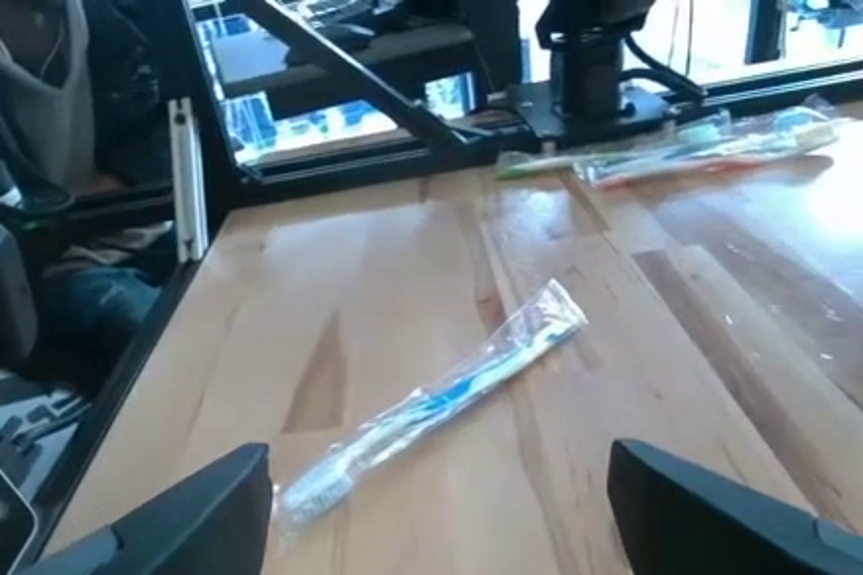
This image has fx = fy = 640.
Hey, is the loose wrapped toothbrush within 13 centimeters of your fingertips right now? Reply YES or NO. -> NO
